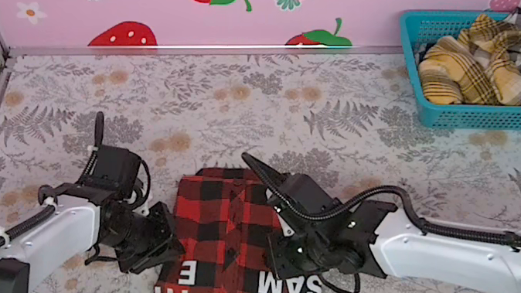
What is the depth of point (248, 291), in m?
0.860
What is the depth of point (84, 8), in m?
1.181
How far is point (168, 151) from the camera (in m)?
1.074
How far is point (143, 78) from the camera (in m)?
1.189
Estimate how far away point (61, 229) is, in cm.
58.6
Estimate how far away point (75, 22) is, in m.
1.213
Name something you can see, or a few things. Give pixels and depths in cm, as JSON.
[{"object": "yellow plaid shirt", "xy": [478, 66], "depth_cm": 105.9}, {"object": "teal plastic basket", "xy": [471, 71], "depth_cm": 105.8}]
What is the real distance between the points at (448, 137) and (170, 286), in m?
0.600
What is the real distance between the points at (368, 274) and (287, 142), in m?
0.458
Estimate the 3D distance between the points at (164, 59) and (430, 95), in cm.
55.1
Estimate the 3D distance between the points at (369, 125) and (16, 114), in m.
0.702
